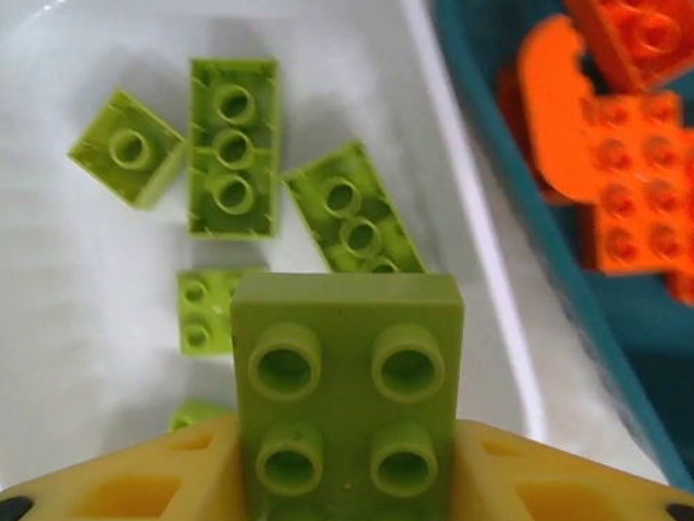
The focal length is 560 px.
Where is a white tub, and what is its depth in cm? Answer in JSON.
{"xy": [41, 3], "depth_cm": 20.7}
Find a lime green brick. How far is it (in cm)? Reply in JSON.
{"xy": [349, 357], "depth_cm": 7.7}
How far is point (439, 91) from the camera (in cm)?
15.5
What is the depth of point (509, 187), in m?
0.167
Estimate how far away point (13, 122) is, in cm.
20.8
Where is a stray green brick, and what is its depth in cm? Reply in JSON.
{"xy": [236, 95], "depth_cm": 20.1}
